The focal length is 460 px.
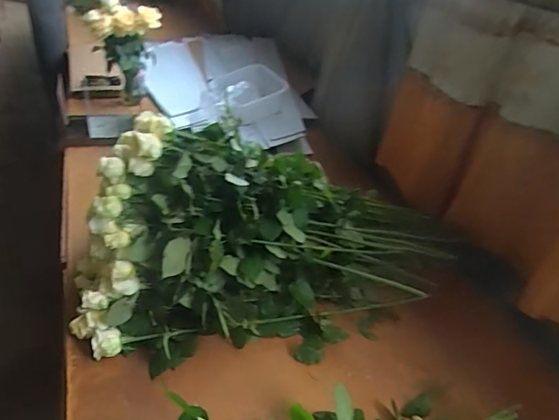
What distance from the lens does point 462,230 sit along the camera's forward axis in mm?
1083

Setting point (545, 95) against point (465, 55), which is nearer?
point (545, 95)

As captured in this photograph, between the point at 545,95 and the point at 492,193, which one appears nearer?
the point at 545,95

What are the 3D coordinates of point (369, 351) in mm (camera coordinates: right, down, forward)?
(169, 270, 872)

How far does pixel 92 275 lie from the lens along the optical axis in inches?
34.73

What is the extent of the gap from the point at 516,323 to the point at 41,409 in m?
1.65

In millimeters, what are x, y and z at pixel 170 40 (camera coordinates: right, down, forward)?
(-560, -851, 2412)

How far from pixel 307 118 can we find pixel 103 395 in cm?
129.2

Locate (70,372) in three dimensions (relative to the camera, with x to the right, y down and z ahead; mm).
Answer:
(-361, 280, 748)

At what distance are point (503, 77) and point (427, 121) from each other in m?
0.25

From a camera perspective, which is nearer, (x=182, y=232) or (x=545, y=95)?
(x=182, y=232)

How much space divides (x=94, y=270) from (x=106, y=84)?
1152mm

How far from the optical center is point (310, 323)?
0.91 m

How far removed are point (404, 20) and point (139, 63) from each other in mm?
903

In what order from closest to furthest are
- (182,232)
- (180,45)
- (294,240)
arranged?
(182,232) < (294,240) < (180,45)

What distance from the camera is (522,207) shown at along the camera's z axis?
1.00 m

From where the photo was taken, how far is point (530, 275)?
963mm

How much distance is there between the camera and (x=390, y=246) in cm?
102.7

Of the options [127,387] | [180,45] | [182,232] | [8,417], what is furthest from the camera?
[180,45]

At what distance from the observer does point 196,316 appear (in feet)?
2.80

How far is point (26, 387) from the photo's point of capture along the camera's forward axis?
1677 millimetres

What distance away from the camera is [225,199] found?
902 mm

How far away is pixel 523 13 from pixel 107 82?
55.03 inches
